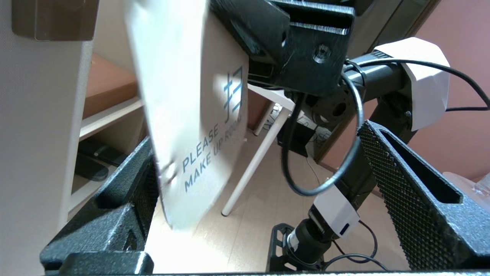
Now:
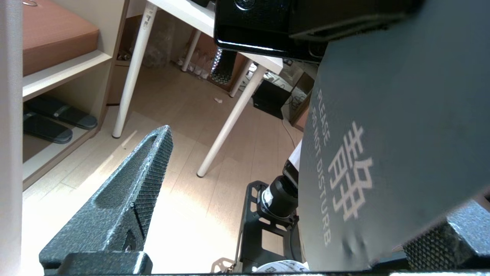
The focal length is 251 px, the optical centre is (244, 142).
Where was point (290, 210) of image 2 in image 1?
[317, 256]
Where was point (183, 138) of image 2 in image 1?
hidden
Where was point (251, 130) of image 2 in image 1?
[275, 168]
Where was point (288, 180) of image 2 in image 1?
[314, 223]
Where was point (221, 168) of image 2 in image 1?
[246, 207]
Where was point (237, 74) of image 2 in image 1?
[261, 114]
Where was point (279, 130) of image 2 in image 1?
[304, 169]
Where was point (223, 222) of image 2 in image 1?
[247, 265]
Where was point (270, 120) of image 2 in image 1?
[295, 159]
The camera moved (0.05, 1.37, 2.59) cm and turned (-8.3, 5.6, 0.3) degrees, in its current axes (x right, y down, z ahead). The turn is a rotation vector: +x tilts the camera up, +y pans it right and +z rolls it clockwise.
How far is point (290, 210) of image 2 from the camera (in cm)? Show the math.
Same point in image 1: (317, 256)
Lens distortion: small
With the camera's turn undone = (317, 256) rotated by (8.3, -5.6, -0.3) degrees = (288, 212)
Parallax in x = 288 - 290 = -2 px, too small to triangulate
Estimated depth: about 58.9 cm
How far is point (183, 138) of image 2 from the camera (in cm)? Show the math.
Same point in image 1: hidden, so can't triangulate
Estimated depth: about 150.3 cm
